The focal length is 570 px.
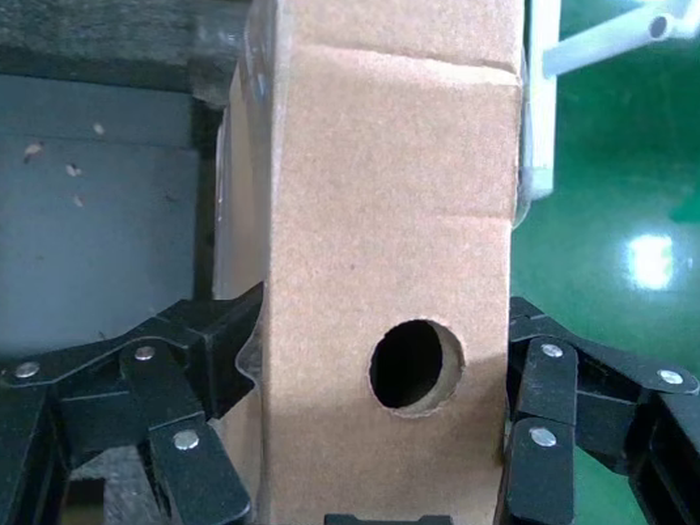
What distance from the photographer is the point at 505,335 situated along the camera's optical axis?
0.119 m

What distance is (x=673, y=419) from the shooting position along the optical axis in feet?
0.327

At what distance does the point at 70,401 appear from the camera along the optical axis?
0.099 m

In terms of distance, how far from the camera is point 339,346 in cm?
11.1

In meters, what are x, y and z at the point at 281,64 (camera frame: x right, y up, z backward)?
(-0.013, 0.037, -0.105)

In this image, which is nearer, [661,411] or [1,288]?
[661,411]

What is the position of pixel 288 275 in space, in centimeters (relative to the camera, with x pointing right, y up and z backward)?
(-1.2, -0.2, -10.8)

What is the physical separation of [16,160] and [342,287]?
0.362m

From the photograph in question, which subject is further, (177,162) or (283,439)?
(177,162)

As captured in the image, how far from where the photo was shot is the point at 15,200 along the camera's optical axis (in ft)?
1.267

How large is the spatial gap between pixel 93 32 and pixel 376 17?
0.267 metres

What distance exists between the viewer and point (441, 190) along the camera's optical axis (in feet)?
0.374

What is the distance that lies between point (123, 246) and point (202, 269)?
59 millimetres

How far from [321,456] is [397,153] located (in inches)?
2.40

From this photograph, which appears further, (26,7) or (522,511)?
(26,7)

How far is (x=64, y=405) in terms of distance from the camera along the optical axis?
99 mm

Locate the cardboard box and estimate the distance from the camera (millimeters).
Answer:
(385, 278), 112 millimeters

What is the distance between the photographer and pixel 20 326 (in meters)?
0.397
